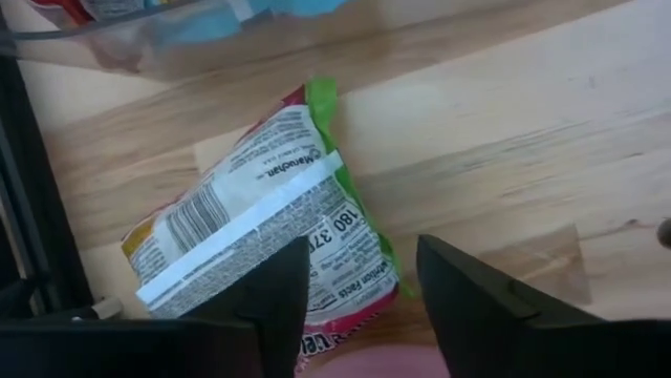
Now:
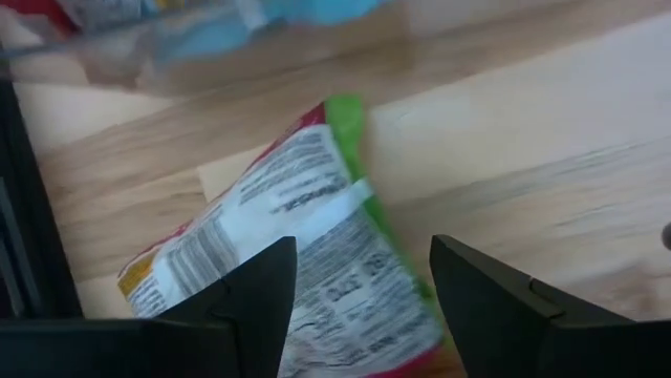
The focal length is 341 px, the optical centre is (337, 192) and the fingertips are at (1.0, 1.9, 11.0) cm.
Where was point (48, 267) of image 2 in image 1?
[55, 236]
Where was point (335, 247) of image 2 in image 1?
[309, 207]
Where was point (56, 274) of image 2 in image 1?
[61, 243]
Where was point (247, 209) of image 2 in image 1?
[236, 175]
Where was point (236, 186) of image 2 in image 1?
[226, 158]
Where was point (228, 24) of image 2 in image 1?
[219, 15]
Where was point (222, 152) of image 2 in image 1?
[214, 131]
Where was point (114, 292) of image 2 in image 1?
[118, 256]
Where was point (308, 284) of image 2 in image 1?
[287, 237]
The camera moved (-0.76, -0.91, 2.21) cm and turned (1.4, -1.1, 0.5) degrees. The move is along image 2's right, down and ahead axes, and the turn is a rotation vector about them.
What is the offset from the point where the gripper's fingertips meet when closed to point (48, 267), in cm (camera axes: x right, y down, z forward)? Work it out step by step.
Match in image 1: (55, 236)
Lens distortion: small
Without the rotation = (55, 236) rotated by (-1.4, 1.1, -0.5) degrees = (65, 246)
Shift in y = 246 - 267 = -21 px
Pixels from centre = 246 - 192 = 54 px
Depth = (focal length * move down - pixels from centre * move ahead) / shift = (341 * (-0.91) - 54 * 2.21) / (-21) = (-310.31 - 119.34) / (-21) = -429.65 / (-21) = 20.5 cm
Right of the camera ~ -17.7 cm
Down from the camera ~ 4.6 cm
From the fingertips = (right, down, depth) - fingertips = (-17.7, 4.6, 20.5) - (1.0, 1.9, 11.0) = (-18.7, 2.7, 9.5) cm
Would the fingertips close on that exact spot? no
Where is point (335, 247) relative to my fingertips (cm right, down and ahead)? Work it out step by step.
Match in image 1: (309, 207)
Lens distortion: small
Without the rotation = (309, 207) rotated by (-1.4, 1.1, -0.5) degrees = (316, 216)
Shift in y = 216 - 247 = -31 px
Pixels from centre = 216 - 192 = 24 px
Depth = (focal length * move down - pixels from centre * move ahead) / shift = (341 * (-0.91) - 24 * 2.21) / (-31) = (-310.31 - 53.04) / (-31) = -363.35 / (-31) = 11.7 cm
Right of the camera = (x - centre x) * depth / focal length = (335 - 337) * 11.7 / 341 = -0.1 cm
Down from the camera = (y - centre y) * depth / focal length = (247 - 192) * 11.7 / 341 = 1.9 cm
From the fingertips = (right, down, depth) - fingertips = (-0.1, 1.9, 11.7) - (1.0, 1.9, 11.0) = (-1.1, 0.0, 0.7) cm
Would the fingertips close on that exact spot? maybe
